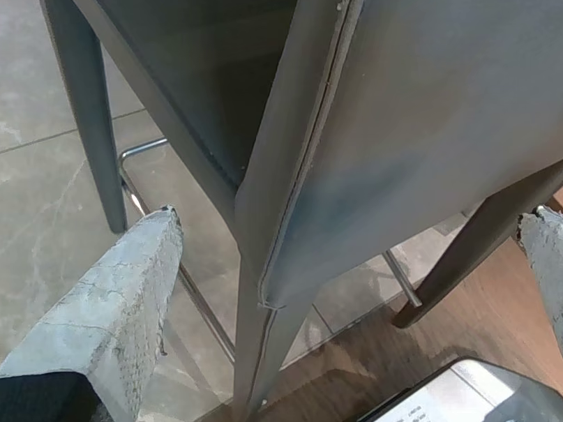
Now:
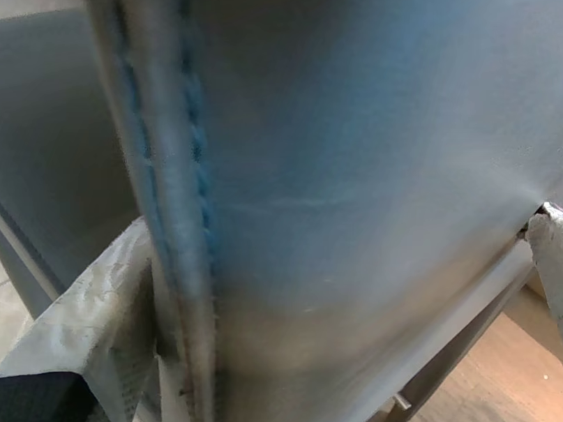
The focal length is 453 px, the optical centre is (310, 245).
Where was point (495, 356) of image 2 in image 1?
[508, 296]
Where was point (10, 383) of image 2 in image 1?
on the gripper
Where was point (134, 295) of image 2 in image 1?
on the gripper
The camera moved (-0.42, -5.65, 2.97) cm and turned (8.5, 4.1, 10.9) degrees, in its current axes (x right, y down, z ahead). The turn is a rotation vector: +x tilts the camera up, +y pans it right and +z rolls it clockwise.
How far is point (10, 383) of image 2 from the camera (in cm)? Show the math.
Match in image 1: it moves with the camera, so can't triangulate
Estimated depth ≈ 7.4 cm
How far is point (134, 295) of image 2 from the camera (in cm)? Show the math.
Match in image 1: it moves with the camera, so can't triangulate
Estimated depth ≈ 9.2 cm
